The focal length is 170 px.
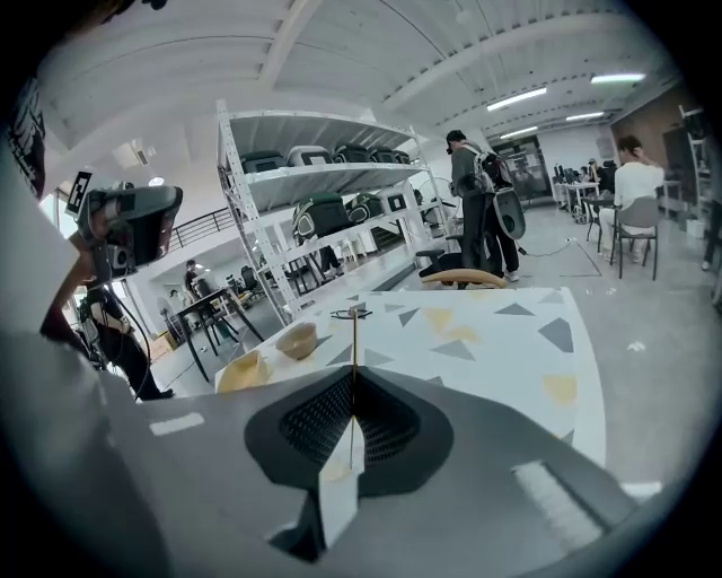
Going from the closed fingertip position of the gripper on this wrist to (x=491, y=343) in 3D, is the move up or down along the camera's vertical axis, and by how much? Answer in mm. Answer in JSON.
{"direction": "down", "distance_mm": 43}

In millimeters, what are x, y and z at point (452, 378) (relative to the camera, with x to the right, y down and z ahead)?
(133, 134, 204)

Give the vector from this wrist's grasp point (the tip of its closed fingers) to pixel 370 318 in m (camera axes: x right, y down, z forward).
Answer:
(0.038, 0.041, 0.343)

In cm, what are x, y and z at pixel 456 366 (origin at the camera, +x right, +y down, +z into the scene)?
(14.6, 12.4, 22.1)

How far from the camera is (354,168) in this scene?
1.004m

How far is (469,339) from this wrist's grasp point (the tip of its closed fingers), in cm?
24.9

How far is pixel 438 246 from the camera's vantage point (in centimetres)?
169.2

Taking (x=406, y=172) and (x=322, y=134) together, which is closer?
(x=322, y=134)

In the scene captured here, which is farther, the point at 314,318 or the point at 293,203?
the point at 293,203

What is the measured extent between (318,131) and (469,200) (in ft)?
3.941

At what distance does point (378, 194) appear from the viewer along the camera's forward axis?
4.535ft

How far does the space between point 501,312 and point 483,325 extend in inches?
2.11

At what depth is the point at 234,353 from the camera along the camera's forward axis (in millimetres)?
1693

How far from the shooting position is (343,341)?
1.289ft

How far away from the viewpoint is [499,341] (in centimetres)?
21.9

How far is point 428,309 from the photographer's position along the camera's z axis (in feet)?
1.266

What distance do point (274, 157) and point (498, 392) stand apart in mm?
1290

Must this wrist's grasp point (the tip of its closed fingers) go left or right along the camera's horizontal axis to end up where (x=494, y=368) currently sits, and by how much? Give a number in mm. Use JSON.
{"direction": "right", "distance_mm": 195}

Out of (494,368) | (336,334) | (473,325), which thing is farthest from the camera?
(336,334)

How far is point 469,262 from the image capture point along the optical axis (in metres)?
1.095

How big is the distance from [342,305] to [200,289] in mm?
2000

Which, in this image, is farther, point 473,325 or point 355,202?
point 355,202

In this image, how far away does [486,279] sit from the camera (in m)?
0.563

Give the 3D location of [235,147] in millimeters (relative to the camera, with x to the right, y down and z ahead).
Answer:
(-592, -655, 572)

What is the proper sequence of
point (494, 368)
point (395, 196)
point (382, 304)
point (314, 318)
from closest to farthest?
point (494, 368), point (382, 304), point (314, 318), point (395, 196)

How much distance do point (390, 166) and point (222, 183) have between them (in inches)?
52.70

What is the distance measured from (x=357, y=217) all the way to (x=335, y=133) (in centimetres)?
75.4
